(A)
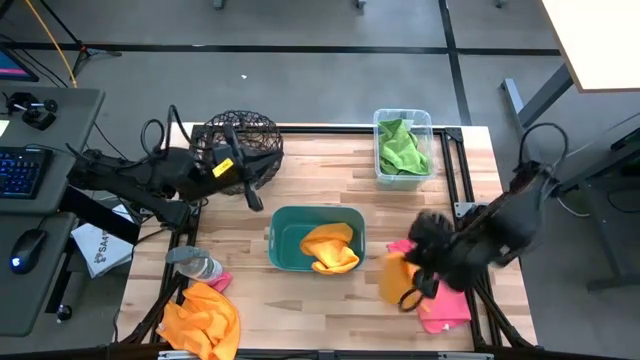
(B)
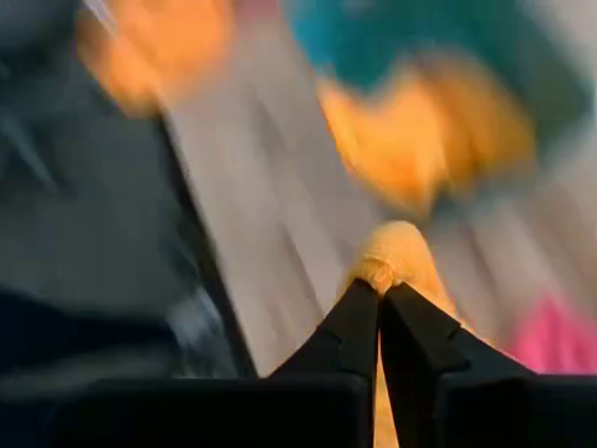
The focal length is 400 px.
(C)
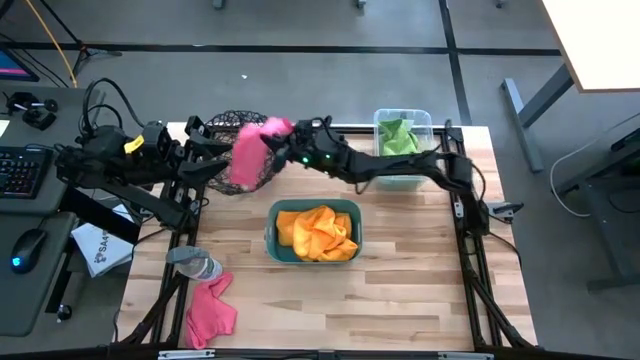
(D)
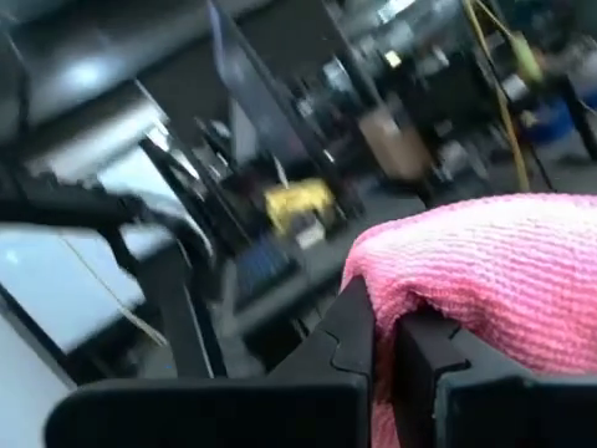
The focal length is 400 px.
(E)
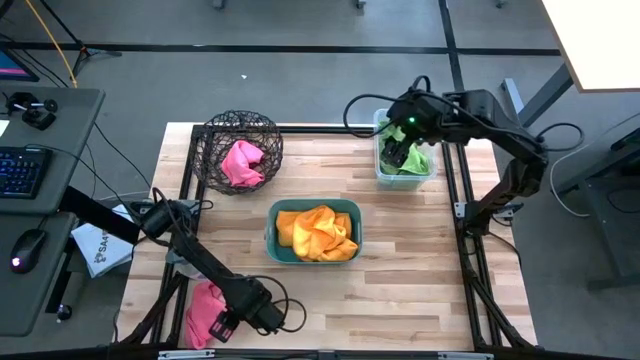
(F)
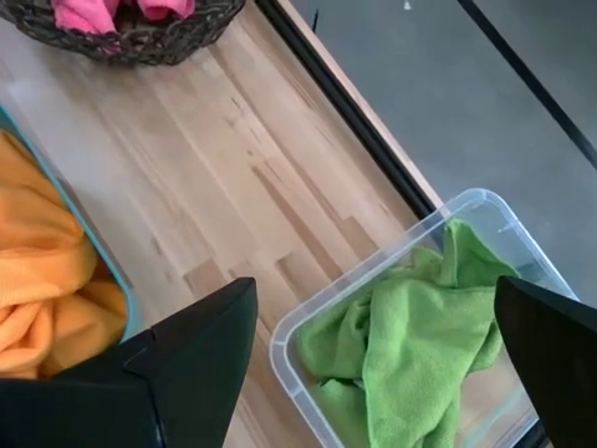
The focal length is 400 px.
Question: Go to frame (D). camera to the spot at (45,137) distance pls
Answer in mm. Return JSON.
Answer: {"answer_mm": 3128}

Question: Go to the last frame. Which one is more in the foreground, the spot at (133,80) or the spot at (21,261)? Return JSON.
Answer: {"answer": "spot at (21,261)"}

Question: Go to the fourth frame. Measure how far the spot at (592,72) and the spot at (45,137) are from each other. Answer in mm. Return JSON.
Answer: {"answer_mm": 4113}

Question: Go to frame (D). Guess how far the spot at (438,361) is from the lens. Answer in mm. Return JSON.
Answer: {"answer_mm": 61}

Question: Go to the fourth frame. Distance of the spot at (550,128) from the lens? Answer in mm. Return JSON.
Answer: {"answer_mm": 3196}

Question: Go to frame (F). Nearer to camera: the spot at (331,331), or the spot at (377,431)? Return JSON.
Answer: {"answer": "spot at (377,431)"}

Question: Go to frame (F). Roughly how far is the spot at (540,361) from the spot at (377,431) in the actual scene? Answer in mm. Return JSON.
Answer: {"answer_mm": 272}

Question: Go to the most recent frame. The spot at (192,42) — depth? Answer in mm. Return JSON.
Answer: {"answer_mm": 503}

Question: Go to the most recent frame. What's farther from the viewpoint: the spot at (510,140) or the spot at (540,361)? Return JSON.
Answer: {"answer": "spot at (510,140)"}

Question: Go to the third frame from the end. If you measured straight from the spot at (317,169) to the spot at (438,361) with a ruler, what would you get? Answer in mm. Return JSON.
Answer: {"answer_mm": 1267}

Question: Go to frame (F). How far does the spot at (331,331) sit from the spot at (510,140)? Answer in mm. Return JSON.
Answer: {"answer_mm": 1558}

